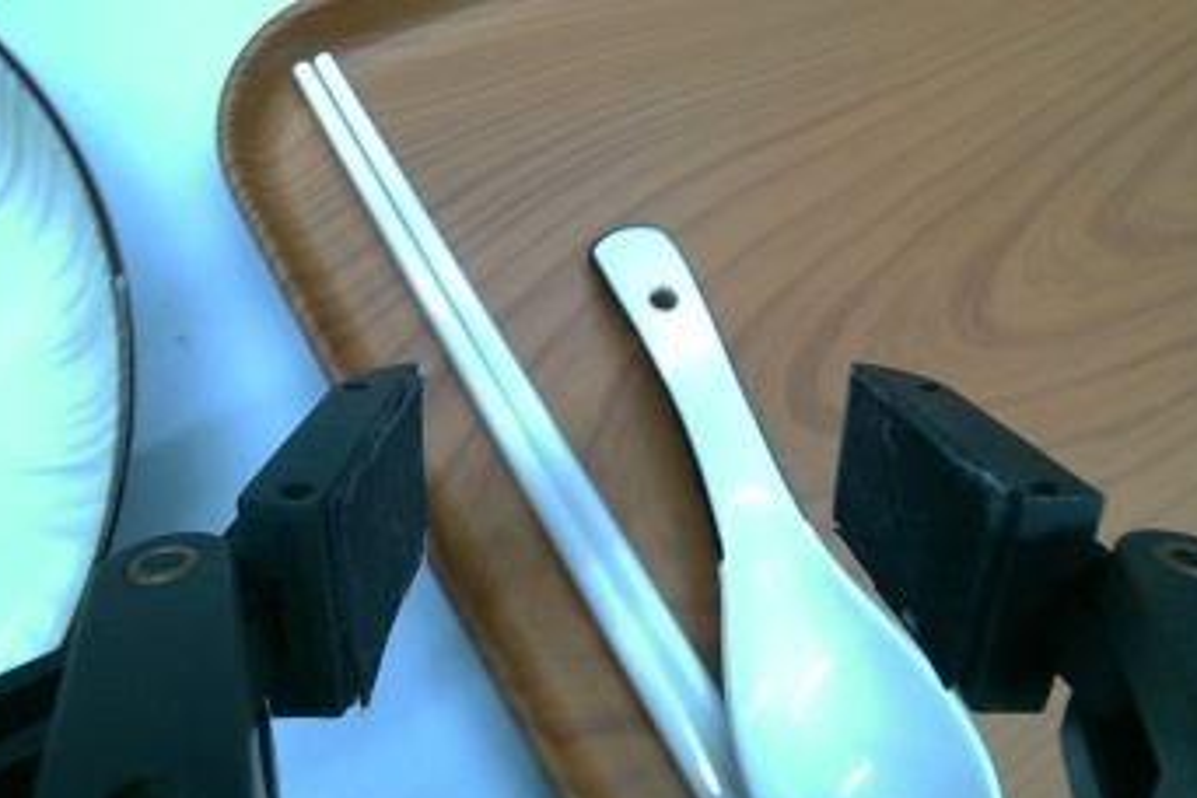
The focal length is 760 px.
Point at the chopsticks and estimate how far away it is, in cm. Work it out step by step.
Position in the image: (491, 369)
Edge pixels: (509, 461), (558, 434)
Apparent size = √((558 − 509)² + (461 − 434)²) = 56 px
Real size ≈ 1.1 cm
Distance from the camera = focal length × real size ÷ apparent size = 760 × 1.1 ÷ 56 = 14.9 cm
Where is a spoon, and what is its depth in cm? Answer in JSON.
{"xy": [820, 698], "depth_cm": 13.5}
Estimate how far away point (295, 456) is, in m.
0.078
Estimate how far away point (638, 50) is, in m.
0.171
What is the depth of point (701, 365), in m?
0.145
